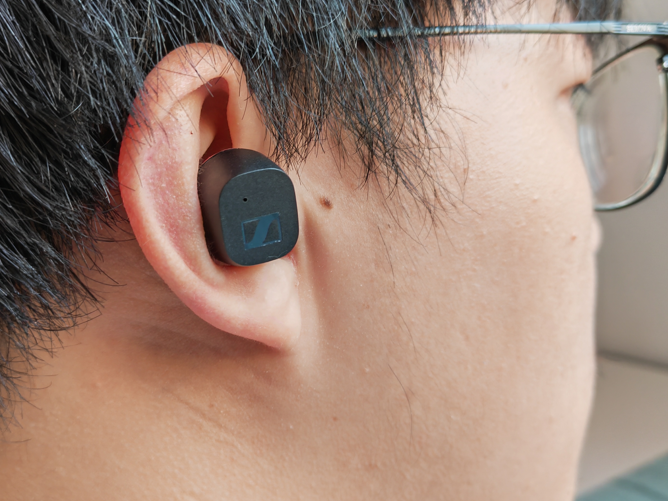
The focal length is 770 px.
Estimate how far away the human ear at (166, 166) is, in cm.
15.8
